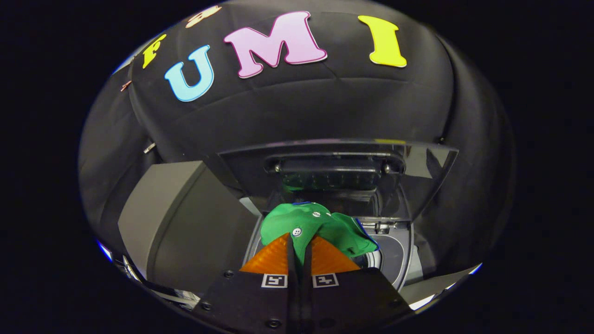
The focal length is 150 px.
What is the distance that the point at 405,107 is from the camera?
1.626 ft

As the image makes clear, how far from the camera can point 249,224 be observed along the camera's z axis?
36.2 cm

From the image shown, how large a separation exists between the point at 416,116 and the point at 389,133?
0.20 m

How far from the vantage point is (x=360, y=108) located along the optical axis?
54.7cm

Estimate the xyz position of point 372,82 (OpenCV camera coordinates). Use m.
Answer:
(0.286, -0.399, 0.444)

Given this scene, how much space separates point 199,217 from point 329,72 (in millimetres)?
644

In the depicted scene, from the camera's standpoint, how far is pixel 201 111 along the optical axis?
0.58 metres

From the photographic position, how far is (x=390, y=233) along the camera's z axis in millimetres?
271

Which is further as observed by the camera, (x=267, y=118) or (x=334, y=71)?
(x=267, y=118)

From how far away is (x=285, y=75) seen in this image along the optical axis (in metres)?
0.47

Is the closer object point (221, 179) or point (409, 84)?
point (409, 84)

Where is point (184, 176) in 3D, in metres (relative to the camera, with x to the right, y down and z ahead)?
(-0.218, 0.016, 0.216)

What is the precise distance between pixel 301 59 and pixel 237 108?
0.37 meters

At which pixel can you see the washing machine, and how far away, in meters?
[395,255], 0.234 meters

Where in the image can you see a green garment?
(315, 227)

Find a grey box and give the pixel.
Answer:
(171, 222)

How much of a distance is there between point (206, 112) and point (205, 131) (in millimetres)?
146

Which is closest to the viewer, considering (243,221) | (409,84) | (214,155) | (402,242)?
(402,242)

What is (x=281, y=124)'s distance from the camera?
643 millimetres

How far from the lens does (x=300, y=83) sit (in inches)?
19.31
